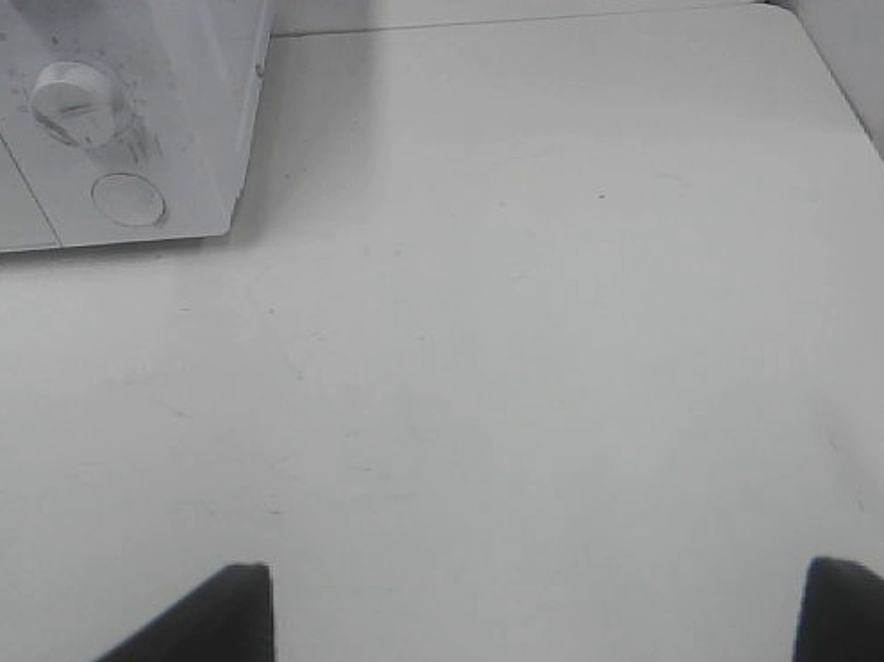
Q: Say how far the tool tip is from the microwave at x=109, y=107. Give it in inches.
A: 15.7 in, roughly.
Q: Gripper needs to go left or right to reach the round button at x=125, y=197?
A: Left.
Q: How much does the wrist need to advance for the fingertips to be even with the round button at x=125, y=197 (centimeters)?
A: It's 38.4 cm.
